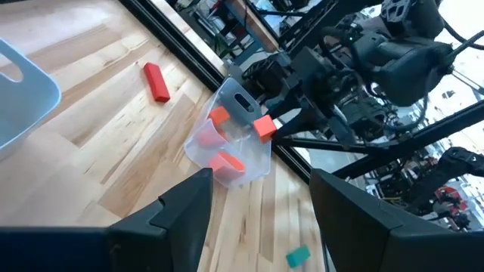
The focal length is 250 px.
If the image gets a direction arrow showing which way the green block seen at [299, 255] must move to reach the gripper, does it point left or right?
left
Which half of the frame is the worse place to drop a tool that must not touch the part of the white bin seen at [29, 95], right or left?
left
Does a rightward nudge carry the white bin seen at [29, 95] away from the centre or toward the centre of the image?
toward the centre
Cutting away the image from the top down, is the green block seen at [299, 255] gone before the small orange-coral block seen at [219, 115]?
no
